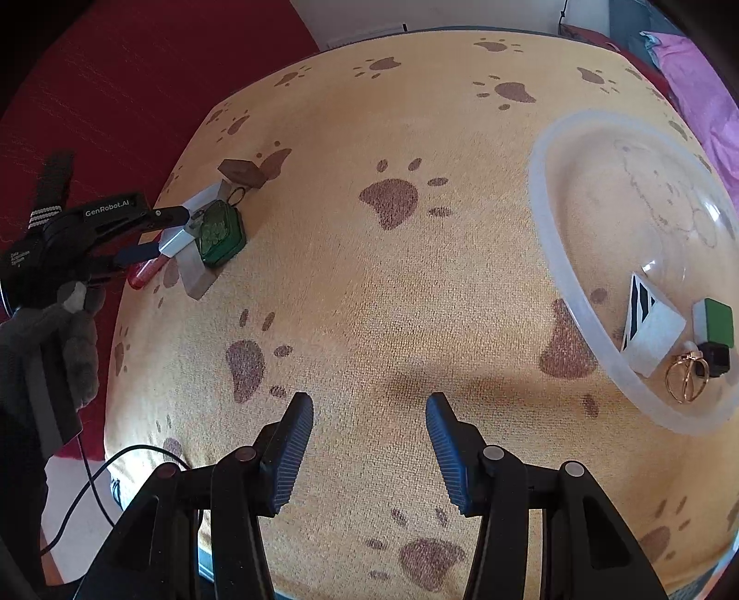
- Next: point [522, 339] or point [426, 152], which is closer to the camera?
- Point [522, 339], by the look of it.
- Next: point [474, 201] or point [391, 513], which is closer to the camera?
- Point [391, 513], by the look of it.
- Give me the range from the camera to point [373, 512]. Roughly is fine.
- Roughly 14 cm from the viewpoint.
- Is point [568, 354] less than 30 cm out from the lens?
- yes
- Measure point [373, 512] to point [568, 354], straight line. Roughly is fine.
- It's about 14 cm.
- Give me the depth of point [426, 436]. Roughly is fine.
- Estimated at 14 cm.
